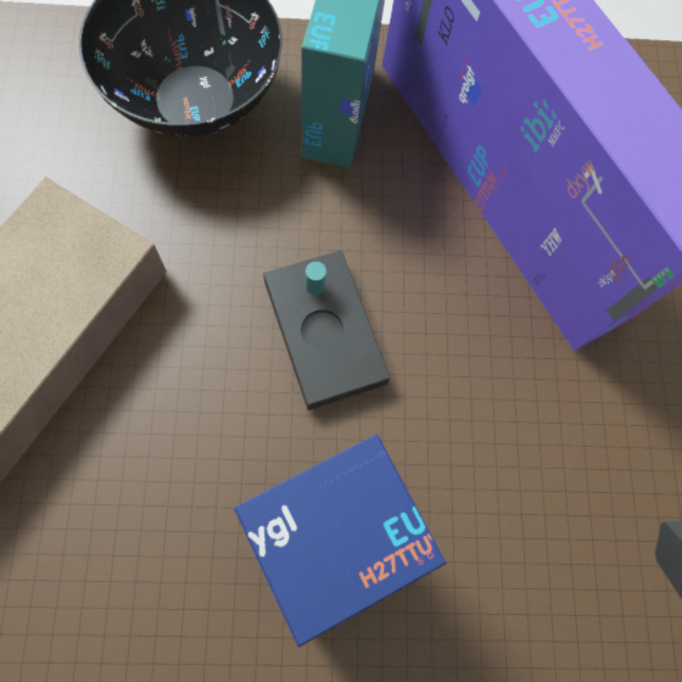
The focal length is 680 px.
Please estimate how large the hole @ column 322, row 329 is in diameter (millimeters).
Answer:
~24 mm
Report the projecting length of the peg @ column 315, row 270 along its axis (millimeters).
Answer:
~22 mm
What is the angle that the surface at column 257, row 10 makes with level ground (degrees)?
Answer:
~70 deg
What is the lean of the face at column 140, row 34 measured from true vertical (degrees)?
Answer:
~35 deg
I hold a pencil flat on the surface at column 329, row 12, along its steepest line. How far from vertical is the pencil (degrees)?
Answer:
~90 deg
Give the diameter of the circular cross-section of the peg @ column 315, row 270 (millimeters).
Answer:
~11 mm
